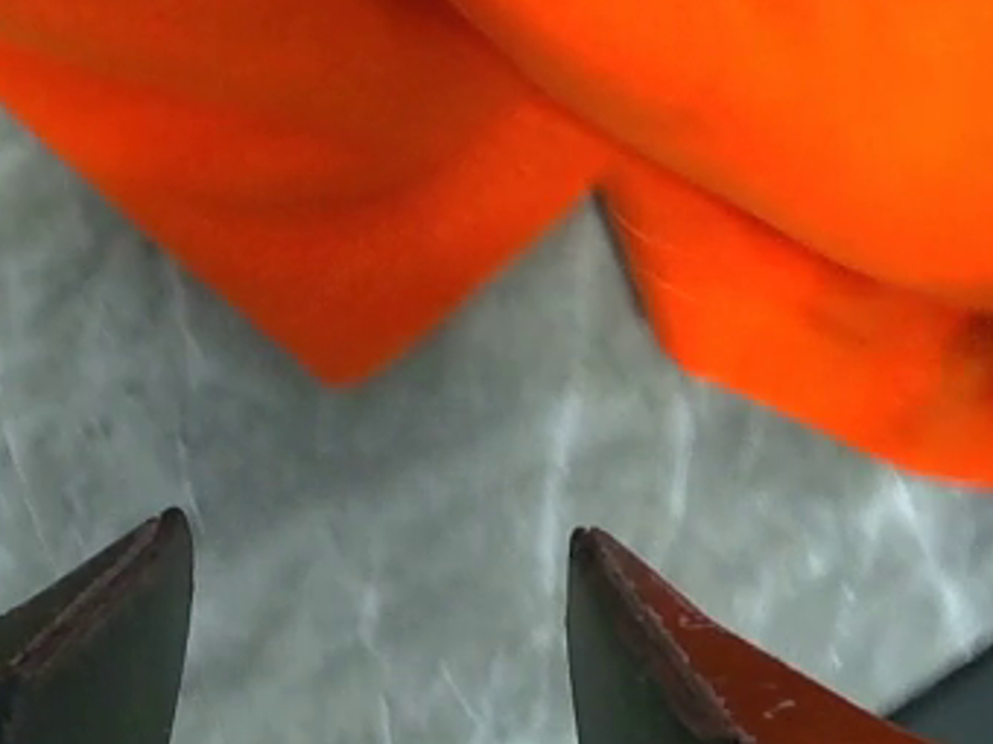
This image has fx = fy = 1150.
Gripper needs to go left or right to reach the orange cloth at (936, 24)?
Right

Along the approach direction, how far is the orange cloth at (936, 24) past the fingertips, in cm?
Around 7.2 cm

